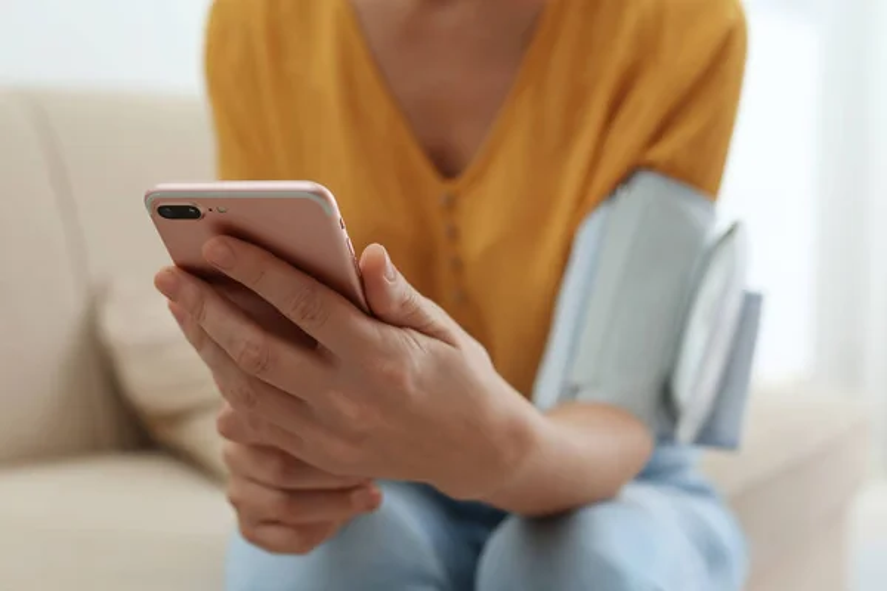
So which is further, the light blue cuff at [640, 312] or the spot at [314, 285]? the light blue cuff at [640, 312]
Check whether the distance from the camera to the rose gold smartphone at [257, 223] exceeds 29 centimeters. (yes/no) yes
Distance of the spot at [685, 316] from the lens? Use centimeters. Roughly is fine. 85 centimeters
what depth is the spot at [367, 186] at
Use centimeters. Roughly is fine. 90 centimeters
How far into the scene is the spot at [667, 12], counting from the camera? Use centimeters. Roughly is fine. 88 centimeters
